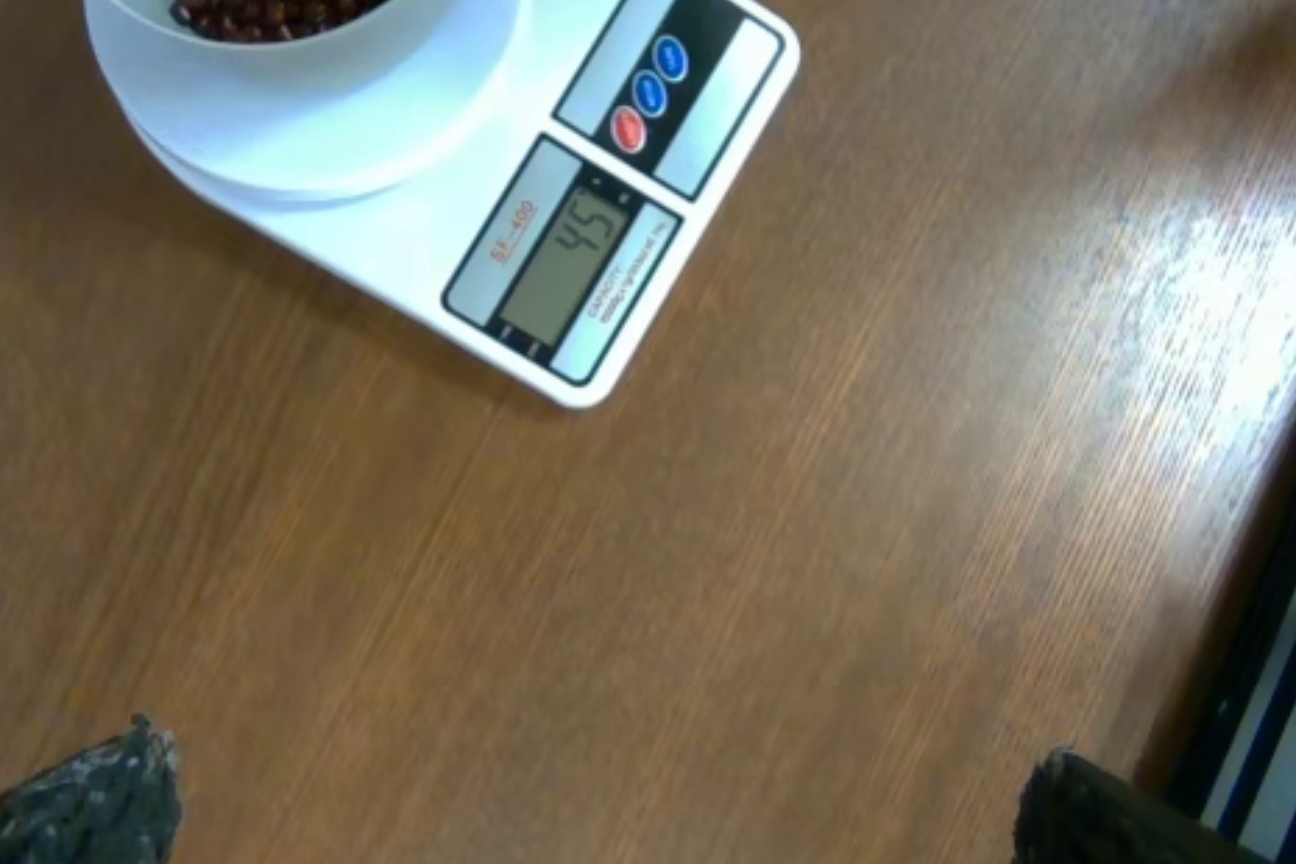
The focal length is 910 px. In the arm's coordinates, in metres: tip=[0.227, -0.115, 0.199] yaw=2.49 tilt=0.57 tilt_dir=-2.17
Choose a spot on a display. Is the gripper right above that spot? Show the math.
Display: pixel (589, 227)
Going straight down, the gripper lands at: (629, 647)
Error right in the image ≈ -0.014 m
Error up in the image ≈ 0.139 m
Image right, in the arm's axes = (cos(yaw), sin(yaw)) = (cos(2.49), sin(2.49)) = (-0.795, 0.606)
Image up, in the arm's axes = (-sin(yaw), cos(yaw)) = (-0.606, -0.795)
Move = error right × image right + error up × image up = -0.014 × (-0.795, 0.606) + 0.139 × (-0.606, -0.795) = (-0.073, -0.119) m
Goal = tip + move = (0.227, -0.115) + (-0.073, -0.119) = (0.154, -0.234) m
Length of the move = √((-0.073)² + (-0.119)²) = 0.140 m
Lined up (within 0.02 m)? 0.140 ≥ 0.02, so no
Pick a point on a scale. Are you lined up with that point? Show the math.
Scale: pixel (489, 165)
Going straight down, the gripper lands at: (629, 647)
Error right in the image ≈ -0.047 m
Error up in the image ≈ 0.158 m
Image right, in the arm's axes = (cos(yaw), sin(yaw)) = (cos(2.49), sin(2.49)) = (-0.795, 0.606)
Image up, in the arm's axes = (-sin(yaw), cos(yaw)) = (-0.606, -0.795)
Move = error right × image right + error up × image up = -0.047 × (-0.795, 0.606) + 0.158 × (-0.606, -0.795) = (-0.058, -0.154) m
Goal = tip + move = (0.227, -0.115) + (-0.058, -0.154) = (0.169, -0.269) m
Length of the move = √((-0.058)² + (-0.154)²) = 0.165 m
Lined up (within 0.02 m)? 0.165 ≥ 0.02, so no
